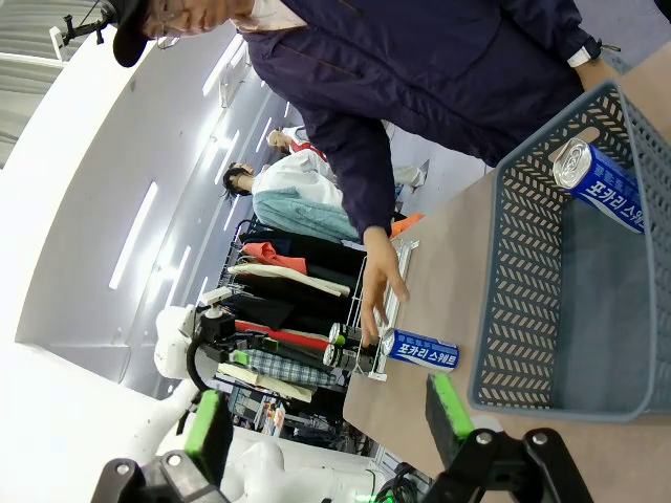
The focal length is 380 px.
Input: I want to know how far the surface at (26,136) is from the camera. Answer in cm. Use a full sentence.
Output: Looking through the camera, the surface at (26,136) is about 163 centimetres away.
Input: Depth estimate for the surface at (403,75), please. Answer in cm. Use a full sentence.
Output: The estimated depth of the surface at (403,75) from the camera is 56 centimetres.
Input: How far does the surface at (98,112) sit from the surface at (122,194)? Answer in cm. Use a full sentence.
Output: The straight-line distance between the surface at (122,194) and the surface at (98,112) is 77 centimetres.
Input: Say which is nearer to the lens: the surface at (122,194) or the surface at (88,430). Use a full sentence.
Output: In this photo, of the surface at (122,194) and the surface at (88,430), the one closer to the camera is the surface at (88,430).
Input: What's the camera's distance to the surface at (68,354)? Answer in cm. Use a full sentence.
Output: The distance from the camera to the surface at (68,354) is 237 centimetres.
